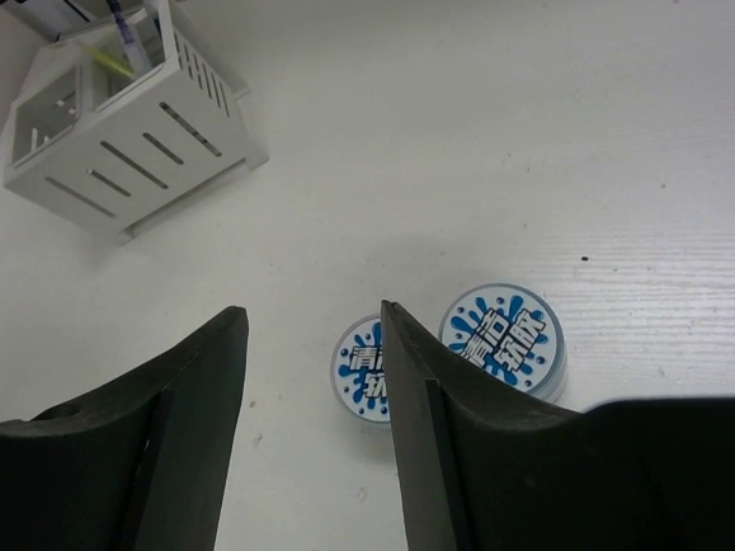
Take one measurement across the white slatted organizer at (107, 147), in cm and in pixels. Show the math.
True size ≈ 22.1 cm
Opposite edges: (5, 186), (226, 66)
Size in pixels = √((226 − 5)² + (186 − 66)²) = 251 px
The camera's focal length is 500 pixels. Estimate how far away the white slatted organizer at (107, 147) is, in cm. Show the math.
Distance from the camera = focal length × true size / size in pixels = 500 × 22.1 / 251 = 44.0 cm
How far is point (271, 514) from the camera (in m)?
0.346
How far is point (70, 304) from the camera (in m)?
0.521
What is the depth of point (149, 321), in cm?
46.4
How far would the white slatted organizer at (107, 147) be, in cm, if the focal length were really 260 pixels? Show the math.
Distance from the camera = focal length × true size / size in pixels = 260 × 22.1 / 251 = 22.9 cm
